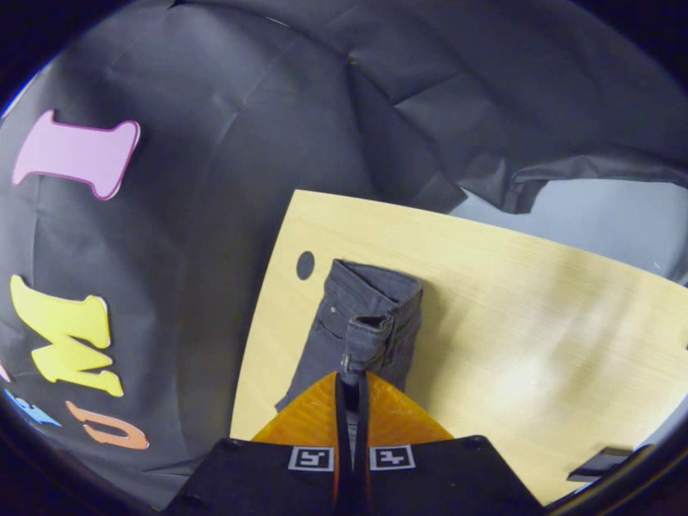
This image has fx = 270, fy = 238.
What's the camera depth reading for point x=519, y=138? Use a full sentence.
From where the picture was taken, point x=519, y=138 is about 66cm away.
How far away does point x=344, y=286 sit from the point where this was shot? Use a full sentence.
The distance between the camera and point x=344, y=286 comes out to 37cm.
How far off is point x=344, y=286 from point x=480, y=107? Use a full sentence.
From point x=480, y=107 to point x=344, y=286 it is 72cm.
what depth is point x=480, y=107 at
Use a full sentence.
From the lens, point x=480, y=107 is about 59cm away.
